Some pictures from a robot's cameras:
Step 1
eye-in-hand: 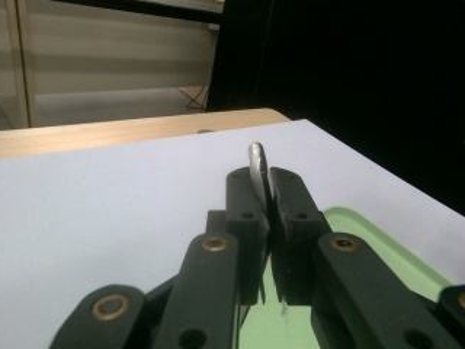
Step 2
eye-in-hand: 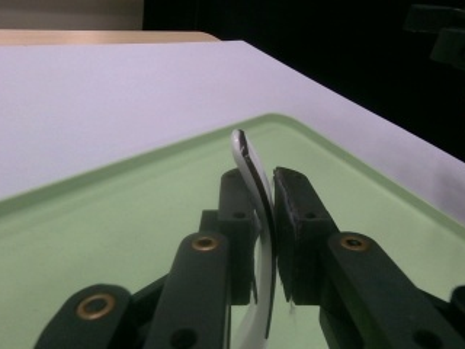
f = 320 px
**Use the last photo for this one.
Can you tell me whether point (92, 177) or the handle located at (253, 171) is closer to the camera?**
the handle located at (253, 171)

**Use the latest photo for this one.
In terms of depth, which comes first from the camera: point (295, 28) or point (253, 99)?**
Point (253, 99) is the nearer one.

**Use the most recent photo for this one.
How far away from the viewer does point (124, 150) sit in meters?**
Somewhere near 0.263m.

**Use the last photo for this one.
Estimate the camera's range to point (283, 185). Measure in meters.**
Somewhere near 0.095m.

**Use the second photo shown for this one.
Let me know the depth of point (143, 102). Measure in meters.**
0.332m, roughly.

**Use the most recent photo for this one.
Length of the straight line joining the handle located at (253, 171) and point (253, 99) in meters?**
Approximately 0.345m.

